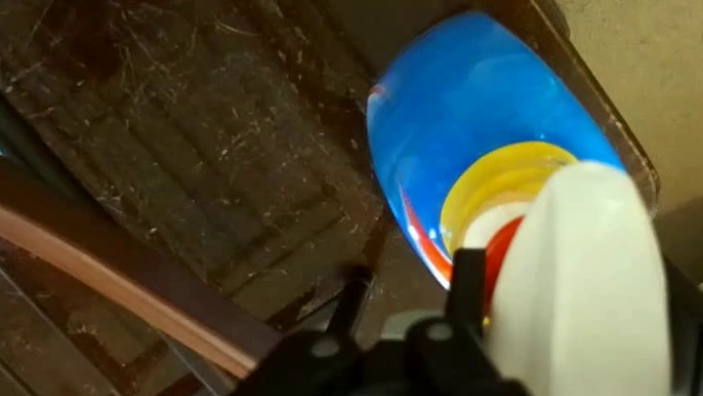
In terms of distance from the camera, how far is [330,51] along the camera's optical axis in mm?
386

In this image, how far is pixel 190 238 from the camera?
43.8 cm

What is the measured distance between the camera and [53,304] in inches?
18.61

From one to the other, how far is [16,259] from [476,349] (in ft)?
1.338

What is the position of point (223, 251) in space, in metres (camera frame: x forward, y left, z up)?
(0.437, 0.072, -0.031)

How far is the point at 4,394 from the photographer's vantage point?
504 mm

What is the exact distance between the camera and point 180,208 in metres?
0.433

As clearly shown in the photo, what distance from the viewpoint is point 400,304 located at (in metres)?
0.425

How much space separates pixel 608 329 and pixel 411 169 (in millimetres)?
139

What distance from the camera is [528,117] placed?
0.249 meters

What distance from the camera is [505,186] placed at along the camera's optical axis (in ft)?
0.712

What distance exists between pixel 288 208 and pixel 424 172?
0.572 feet

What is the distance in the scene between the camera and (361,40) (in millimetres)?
380

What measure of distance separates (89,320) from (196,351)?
0.757ft

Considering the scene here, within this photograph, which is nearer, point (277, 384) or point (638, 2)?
point (277, 384)

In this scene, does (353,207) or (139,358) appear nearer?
(353,207)

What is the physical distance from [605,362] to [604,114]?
26.1cm

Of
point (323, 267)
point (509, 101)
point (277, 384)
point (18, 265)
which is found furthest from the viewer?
point (18, 265)

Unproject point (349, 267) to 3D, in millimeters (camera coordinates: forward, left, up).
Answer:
(424, 0, -39)

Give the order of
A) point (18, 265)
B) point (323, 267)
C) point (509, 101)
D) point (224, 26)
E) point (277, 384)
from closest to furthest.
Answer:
point (277, 384) → point (509, 101) → point (224, 26) → point (323, 267) → point (18, 265)

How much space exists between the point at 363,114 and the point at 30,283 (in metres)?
0.232

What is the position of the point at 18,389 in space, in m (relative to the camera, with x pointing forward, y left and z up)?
(0.500, 0.209, -0.122)

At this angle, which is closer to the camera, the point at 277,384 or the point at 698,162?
the point at 277,384
